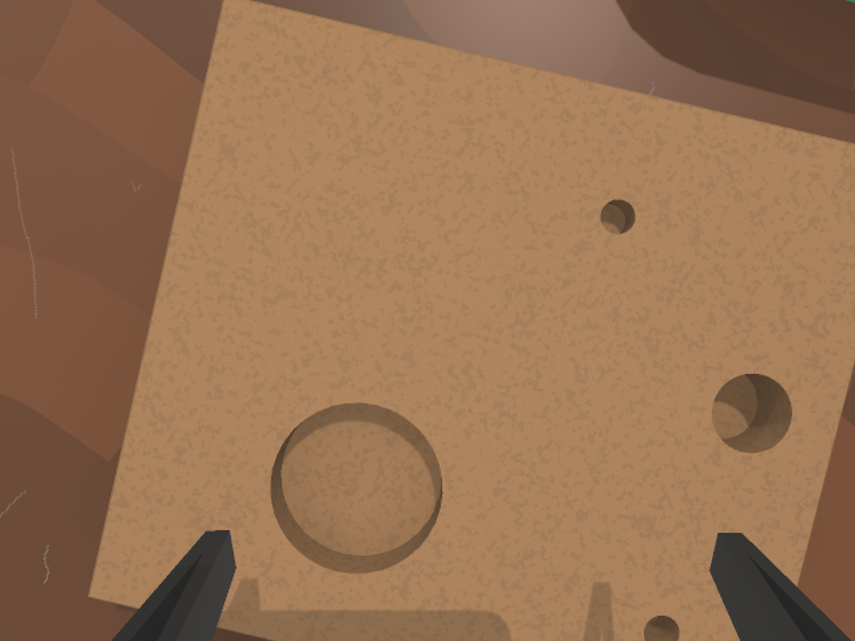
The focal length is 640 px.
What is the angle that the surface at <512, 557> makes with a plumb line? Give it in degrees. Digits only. 90
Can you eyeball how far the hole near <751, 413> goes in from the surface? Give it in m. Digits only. 0.013
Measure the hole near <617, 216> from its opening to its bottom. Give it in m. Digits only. 0.006
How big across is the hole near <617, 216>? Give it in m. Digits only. 0.007
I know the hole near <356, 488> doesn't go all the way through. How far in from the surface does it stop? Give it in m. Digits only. 0.009
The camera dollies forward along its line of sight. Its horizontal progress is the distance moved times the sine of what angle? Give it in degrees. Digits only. 1
